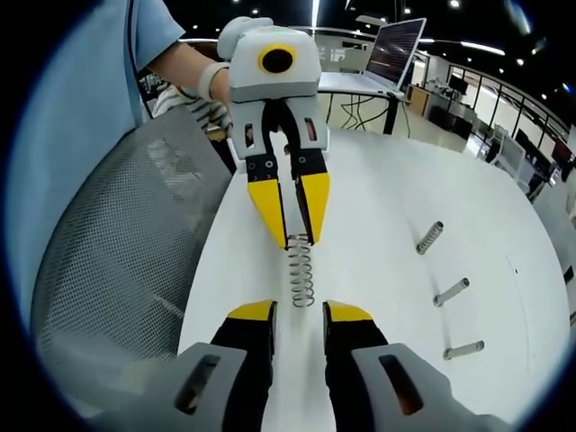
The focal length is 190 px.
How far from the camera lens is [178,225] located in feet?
0.77

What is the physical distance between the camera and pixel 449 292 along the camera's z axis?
0.15m

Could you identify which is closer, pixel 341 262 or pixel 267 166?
pixel 267 166

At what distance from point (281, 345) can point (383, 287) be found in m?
0.13

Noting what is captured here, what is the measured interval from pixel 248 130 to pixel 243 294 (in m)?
0.17

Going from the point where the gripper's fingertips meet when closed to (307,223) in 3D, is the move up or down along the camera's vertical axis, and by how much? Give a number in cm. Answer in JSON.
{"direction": "up", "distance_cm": 6.0}

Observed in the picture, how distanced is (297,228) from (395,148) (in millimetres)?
379

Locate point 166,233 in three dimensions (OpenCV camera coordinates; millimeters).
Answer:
(-171, 17, 212)

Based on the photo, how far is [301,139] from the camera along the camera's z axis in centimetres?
14.0

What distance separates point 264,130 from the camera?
0.457 ft

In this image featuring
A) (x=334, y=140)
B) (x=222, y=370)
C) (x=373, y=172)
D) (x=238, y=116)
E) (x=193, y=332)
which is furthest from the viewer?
(x=334, y=140)

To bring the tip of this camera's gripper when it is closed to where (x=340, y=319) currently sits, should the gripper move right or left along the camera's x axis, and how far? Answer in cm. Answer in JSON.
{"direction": "right", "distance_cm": 1.9}

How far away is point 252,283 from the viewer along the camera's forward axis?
20.7cm

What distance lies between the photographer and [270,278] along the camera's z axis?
0.694ft

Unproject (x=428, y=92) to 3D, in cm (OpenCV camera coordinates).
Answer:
(321.6, -310.3, 294.4)

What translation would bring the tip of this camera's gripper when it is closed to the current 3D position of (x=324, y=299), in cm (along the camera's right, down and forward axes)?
(2.8, 2.3, 6.9)

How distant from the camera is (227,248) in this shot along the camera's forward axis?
0.783ft

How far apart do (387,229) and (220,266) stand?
0.24 meters

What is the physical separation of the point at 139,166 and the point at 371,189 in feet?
1.20

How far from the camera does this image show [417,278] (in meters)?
0.20

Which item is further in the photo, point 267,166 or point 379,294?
point 379,294

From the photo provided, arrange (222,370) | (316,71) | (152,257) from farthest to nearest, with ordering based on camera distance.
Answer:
(152,257) > (316,71) > (222,370)

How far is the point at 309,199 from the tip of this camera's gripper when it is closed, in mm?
79

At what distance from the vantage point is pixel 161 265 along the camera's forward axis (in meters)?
0.20

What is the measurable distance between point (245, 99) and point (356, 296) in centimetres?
22.0

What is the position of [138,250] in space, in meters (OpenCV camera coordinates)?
(-0.187, 0.035, 0.169)

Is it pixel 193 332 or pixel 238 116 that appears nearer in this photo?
pixel 238 116
